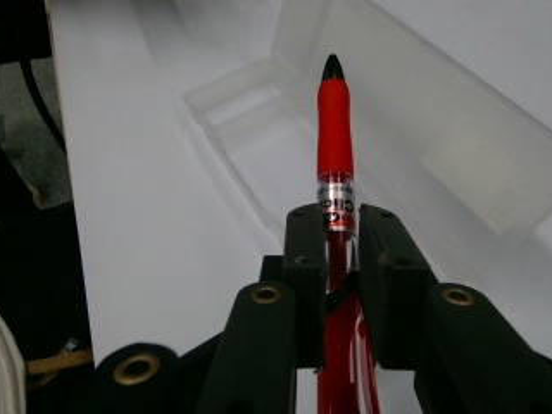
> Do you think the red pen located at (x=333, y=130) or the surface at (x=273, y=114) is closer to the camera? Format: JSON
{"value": "red pen located at (x=333, y=130)"}
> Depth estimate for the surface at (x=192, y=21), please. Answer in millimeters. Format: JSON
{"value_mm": 350}
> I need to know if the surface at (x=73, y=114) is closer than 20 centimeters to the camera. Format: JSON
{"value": false}
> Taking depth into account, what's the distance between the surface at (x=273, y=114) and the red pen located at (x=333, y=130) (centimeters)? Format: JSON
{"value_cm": 18.1}
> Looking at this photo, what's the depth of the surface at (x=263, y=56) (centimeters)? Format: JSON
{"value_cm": 31.2}
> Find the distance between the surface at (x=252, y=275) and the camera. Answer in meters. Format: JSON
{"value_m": 0.213}
